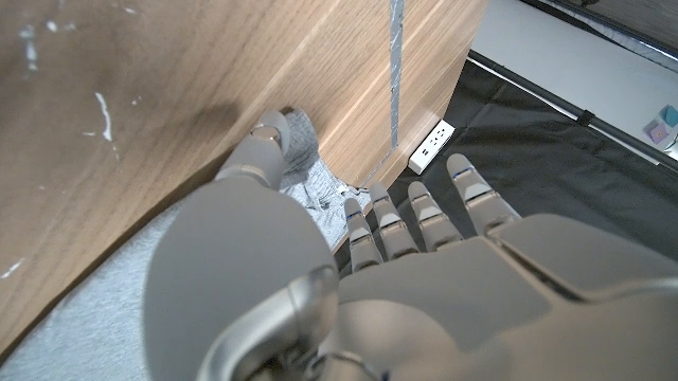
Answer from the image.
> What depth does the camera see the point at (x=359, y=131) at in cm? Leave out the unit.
30.5
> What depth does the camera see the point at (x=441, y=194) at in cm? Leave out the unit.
68.5
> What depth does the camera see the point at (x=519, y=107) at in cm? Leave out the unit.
65.5
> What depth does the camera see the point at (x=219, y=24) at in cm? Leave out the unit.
11.2
